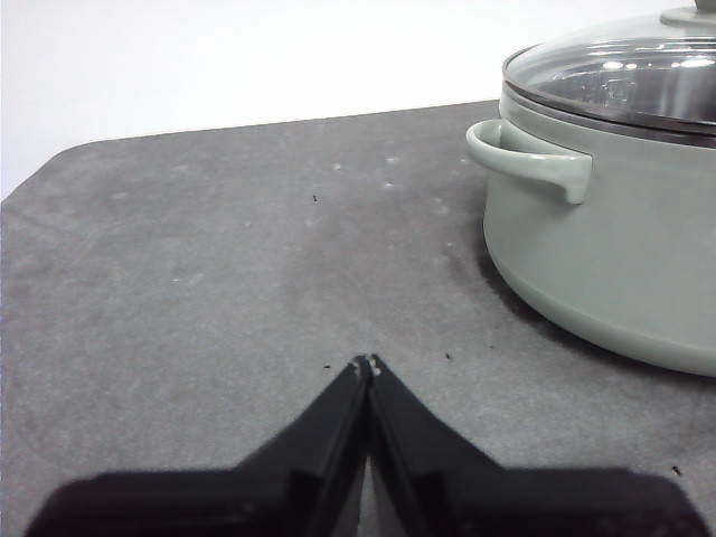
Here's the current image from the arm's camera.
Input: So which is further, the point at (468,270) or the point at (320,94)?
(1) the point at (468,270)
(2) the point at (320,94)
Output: 2
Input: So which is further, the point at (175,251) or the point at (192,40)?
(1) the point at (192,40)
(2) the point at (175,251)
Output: 1
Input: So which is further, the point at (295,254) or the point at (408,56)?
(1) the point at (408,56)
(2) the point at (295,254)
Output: 1
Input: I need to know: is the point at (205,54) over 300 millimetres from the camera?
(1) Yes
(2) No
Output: 1
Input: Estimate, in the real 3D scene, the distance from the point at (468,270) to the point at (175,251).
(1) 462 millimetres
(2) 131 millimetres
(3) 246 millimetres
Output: 3
